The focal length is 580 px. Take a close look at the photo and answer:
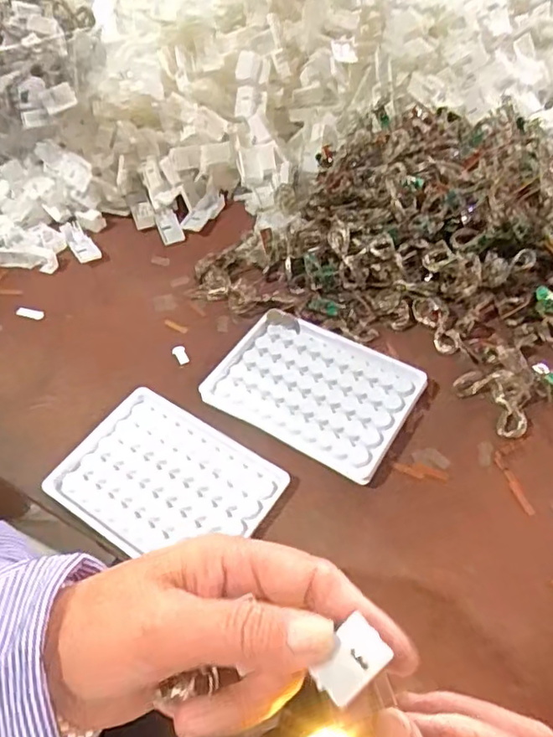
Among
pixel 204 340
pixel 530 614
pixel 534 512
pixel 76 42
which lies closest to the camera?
pixel 530 614

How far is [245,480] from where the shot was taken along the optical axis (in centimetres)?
36.7

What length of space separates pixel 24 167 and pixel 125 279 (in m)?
0.156

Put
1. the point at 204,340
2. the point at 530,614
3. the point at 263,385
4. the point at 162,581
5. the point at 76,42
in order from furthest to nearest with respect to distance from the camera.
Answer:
the point at 76,42 > the point at 204,340 > the point at 263,385 > the point at 530,614 > the point at 162,581

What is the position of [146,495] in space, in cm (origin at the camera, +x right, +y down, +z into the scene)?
(-8.2, 8.0, 36.5)

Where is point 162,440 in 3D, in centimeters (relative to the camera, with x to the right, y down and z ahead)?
(-7.6, 4.8, 38.7)

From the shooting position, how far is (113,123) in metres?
0.526

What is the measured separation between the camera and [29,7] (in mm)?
545

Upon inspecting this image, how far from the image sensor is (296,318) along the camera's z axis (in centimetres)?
44.1

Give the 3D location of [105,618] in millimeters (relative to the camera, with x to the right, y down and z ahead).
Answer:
(-65, 94, 218)

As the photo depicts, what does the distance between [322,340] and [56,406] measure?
0.201m

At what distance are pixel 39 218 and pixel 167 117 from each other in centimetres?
15.4

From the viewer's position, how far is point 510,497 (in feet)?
1.175

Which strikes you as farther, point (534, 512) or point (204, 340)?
point (204, 340)

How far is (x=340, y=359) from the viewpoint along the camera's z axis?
418 mm

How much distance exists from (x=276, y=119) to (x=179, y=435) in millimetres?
362

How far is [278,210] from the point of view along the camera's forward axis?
51.1 cm

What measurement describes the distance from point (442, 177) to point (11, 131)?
376mm

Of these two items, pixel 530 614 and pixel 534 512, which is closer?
pixel 530 614

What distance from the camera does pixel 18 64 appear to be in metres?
0.509

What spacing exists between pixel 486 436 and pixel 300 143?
349mm

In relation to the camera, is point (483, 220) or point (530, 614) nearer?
point (530, 614)

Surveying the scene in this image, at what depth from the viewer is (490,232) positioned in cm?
45.1
